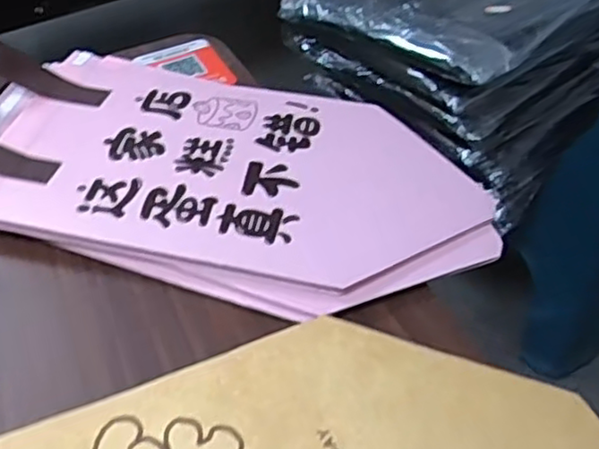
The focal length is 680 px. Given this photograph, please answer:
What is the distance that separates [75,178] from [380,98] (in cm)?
52.6

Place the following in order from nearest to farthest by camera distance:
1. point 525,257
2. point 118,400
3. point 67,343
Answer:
point 118,400 → point 67,343 → point 525,257

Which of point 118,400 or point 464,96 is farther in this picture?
point 464,96

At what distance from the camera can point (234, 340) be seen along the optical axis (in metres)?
0.44

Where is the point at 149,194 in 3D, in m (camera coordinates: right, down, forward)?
(-0.112, -0.022, 0.491)

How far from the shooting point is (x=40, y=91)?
22.54 inches

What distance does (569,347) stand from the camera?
3.636 feet

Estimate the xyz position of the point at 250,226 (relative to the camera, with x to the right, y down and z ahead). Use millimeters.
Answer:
(-36, 1, 472)

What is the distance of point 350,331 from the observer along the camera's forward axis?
0.39 meters

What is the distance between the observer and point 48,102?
56.6 cm

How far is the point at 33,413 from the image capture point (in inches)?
15.71

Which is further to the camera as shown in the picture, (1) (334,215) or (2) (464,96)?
(2) (464,96)

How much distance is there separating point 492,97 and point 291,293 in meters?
0.48

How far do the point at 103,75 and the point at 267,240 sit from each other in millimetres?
260

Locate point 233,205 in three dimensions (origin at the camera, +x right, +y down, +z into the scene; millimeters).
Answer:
(-49, -14, 487)

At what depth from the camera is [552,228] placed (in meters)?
0.98

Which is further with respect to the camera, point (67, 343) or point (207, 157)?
point (207, 157)

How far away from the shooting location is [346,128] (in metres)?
0.56

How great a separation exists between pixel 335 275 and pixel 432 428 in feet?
0.41

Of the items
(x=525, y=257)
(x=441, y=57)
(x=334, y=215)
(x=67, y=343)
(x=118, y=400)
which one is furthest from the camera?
(x=525, y=257)

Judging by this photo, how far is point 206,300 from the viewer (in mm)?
457

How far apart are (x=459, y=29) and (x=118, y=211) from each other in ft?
1.66

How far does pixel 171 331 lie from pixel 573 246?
703 millimetres
